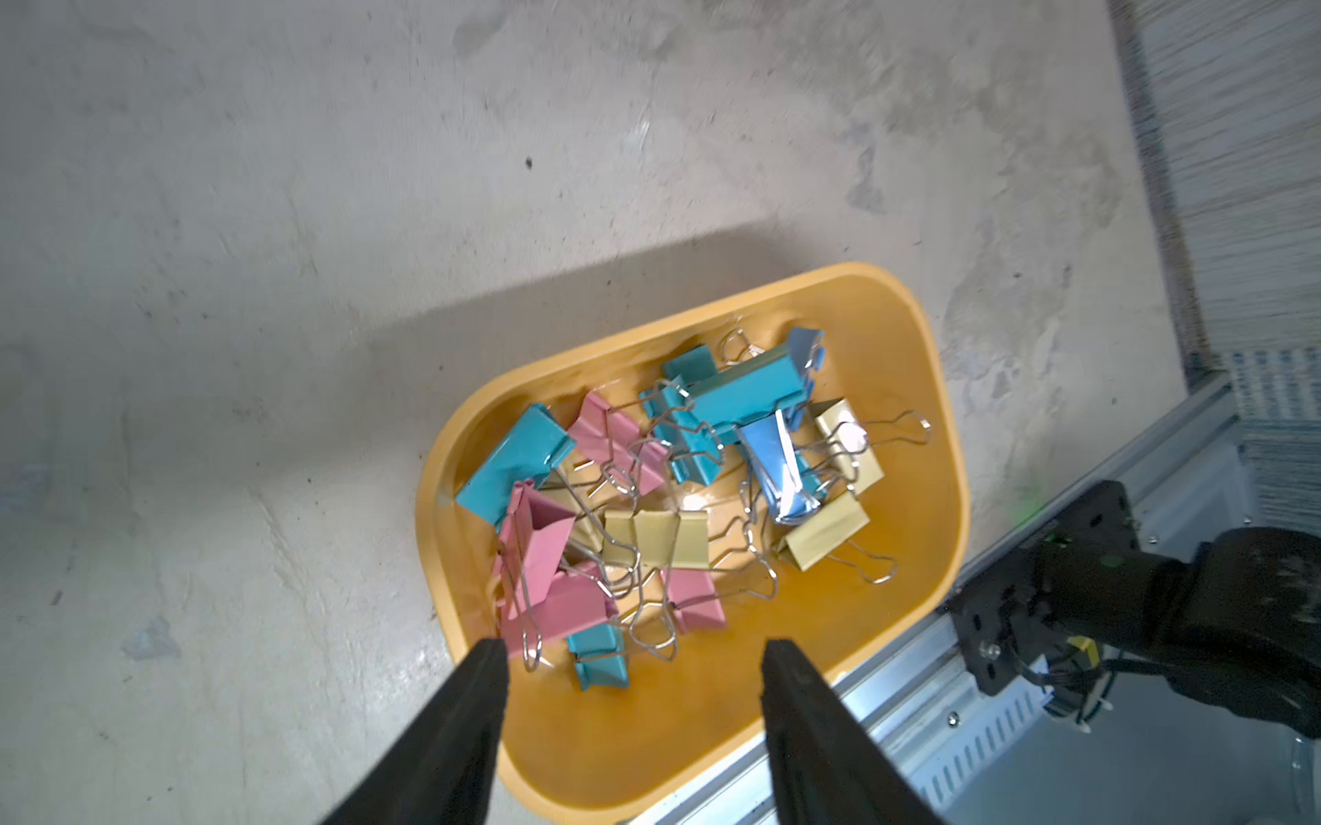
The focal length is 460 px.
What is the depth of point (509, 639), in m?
0.19
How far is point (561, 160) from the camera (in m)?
0.22
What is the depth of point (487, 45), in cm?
21.2
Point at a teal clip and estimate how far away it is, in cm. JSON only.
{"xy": [598, 640], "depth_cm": 21.0}
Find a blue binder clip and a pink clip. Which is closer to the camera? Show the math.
Blue binder clip: pixel (534, 448), depth ≈ 19.0 cm
Pink clip: pixel (690, 582), depth ≈ 22.5 cm
Depths: 19.0 < 22.5
Closer to the camera: blue binder clip
